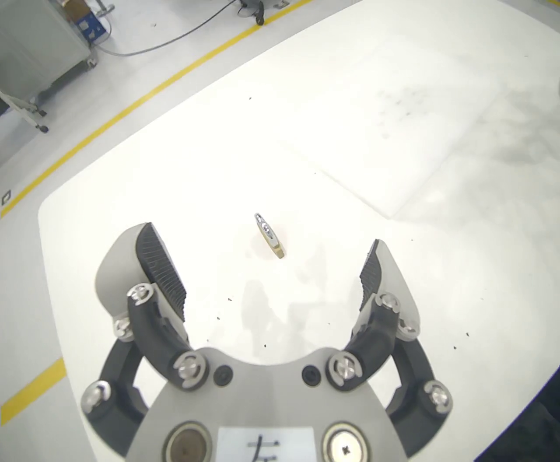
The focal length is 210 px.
What is the distance between the camera and the spot at (390,206)? Use a full sentence.

In camera coordinates, the spot at (390,206) has a depth of 245 millimetres.

need distance the spot at (492,103) to the spot at (65,87)
Use a full sentence.

The straight-line distance between the spot at (492,103) and the spot at (65,87) is 3437 millimetres.

i need the depth for the spot at (486,104)
Use a full sentence.

Relative to the camera, the spot at (486,104) sits at a depth of 271 millimetres.

Figure out whether the spot at (258,83) or the spot at (274,257) is nearer the camera. Use a full sentence.

From the camera's viewpoint, the closer of the spot at (274,257) and the spot at (258,83) is the spot at (274,257).

Give me the range from the camera to the spot at (50,277). Use a full sentence.

The camera depth at the spot at (50,277) is 288 millimetres.

